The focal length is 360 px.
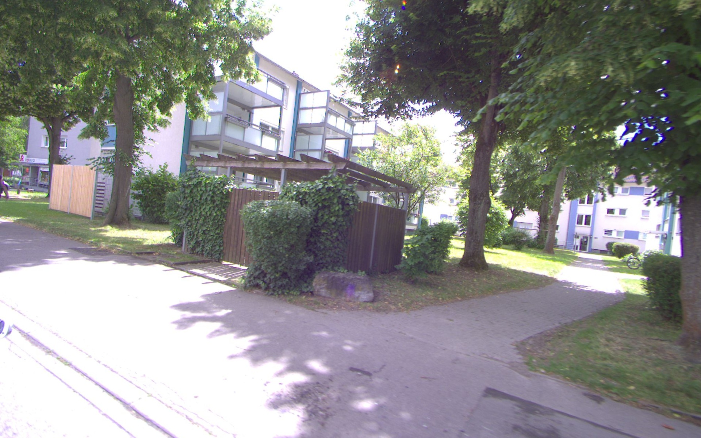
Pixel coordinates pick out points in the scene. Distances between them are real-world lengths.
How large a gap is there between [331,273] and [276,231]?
1232mm

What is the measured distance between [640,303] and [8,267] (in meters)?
13.2

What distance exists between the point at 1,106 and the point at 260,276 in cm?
2371

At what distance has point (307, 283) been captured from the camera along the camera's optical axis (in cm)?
628

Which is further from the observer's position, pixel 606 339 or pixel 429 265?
pixel 429 265

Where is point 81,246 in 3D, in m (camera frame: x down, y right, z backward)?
(0.41, -6.53, -8.70)

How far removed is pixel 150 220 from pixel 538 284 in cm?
1430

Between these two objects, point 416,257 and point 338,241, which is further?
point 416,257

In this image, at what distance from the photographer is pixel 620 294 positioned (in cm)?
1021

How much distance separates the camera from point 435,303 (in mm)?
6679

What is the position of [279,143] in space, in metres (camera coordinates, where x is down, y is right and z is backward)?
(-4.38, -3.88, -19.24)

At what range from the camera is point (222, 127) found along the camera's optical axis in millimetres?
16179

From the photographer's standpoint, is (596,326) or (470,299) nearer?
(596,326)

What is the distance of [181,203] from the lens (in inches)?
355

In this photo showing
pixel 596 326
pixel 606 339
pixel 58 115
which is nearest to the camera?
pixel 606 339

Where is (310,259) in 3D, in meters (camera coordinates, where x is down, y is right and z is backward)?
(0.48, -0.69, -5.96)

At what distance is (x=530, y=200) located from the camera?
42355 mm

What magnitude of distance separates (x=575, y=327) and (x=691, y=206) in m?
2.47

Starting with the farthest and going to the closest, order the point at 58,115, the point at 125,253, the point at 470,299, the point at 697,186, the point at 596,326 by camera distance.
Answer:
the point at 58,115, the point at 125,253, the point at 470,299, the point at 596,326, the point at 697,186

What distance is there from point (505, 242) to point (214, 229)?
2633 cm

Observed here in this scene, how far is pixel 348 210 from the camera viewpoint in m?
6.63

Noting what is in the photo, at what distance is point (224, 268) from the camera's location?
7.83 metres

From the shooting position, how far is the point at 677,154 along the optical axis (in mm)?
4224
